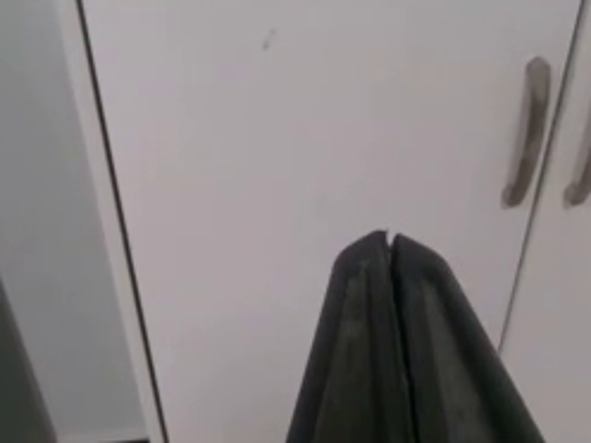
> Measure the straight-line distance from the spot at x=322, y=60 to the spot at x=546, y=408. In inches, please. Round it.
17 in
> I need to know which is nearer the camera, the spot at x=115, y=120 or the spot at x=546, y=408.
The spot at x=115, y=120
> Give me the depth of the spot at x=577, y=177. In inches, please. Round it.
22 in
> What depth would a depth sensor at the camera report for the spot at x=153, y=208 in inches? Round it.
21 in
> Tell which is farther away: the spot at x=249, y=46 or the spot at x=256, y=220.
The spot at x=256, y=220
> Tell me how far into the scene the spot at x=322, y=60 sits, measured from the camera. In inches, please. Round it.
19 in
